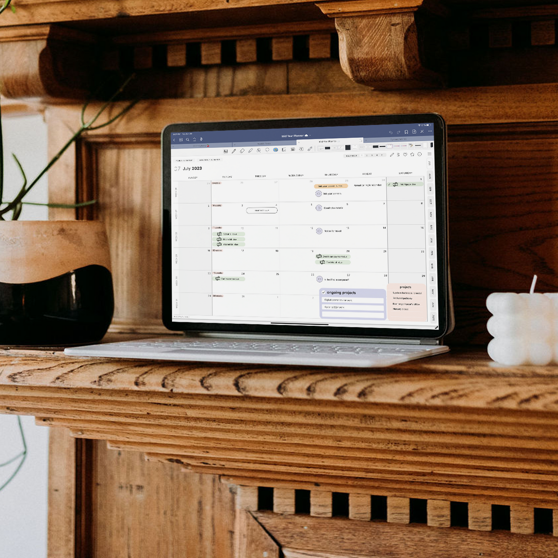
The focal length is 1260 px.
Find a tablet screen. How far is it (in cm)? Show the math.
Pixel: (306, 224)
Opposite edges: (166, 224), (444, 224)
Size in pixels = 444 - 166 = 278 px
True size ~ 23.8 cm
Depth = focal length * true size / size in pixels = 1260 * 23.8 / 278 = 107.9 cm
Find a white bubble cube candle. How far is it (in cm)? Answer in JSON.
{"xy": [532, 328], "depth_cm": 96.1}
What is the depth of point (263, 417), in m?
1.008
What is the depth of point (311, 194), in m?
1.081
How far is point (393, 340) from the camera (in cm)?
105.0
